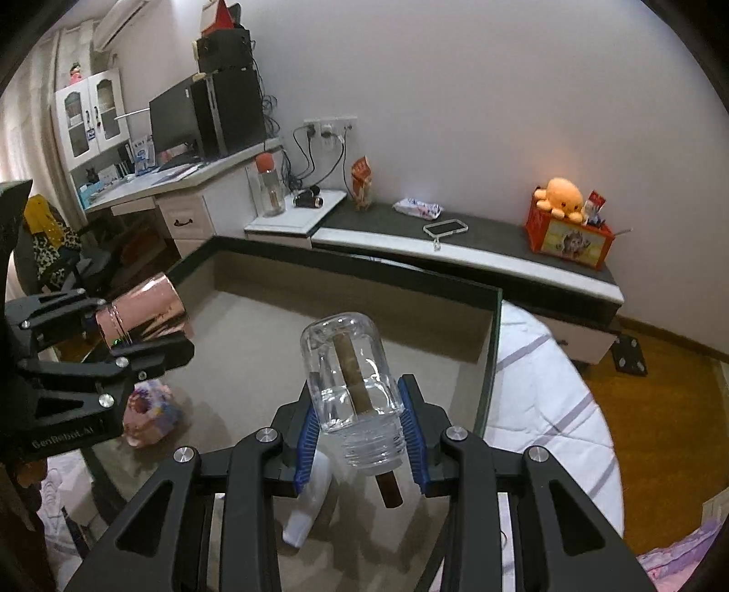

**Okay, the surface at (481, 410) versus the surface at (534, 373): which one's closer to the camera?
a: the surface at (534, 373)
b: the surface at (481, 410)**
b

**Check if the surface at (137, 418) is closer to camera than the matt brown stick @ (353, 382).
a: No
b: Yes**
a

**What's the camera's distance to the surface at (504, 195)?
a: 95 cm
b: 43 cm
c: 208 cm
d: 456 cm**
a

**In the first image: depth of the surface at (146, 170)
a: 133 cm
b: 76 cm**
a

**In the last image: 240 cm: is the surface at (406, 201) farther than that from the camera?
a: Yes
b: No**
b

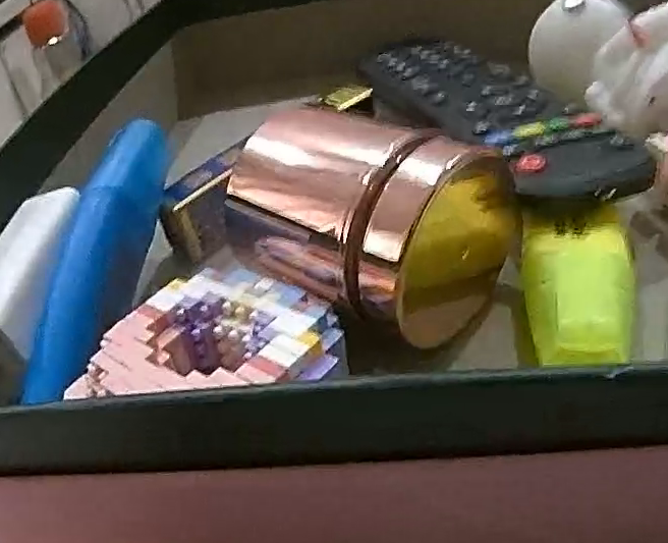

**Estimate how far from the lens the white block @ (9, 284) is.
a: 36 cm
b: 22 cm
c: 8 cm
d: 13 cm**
d

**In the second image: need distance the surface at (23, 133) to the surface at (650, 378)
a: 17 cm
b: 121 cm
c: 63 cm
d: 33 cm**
a

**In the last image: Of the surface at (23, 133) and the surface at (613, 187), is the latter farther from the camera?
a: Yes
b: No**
b

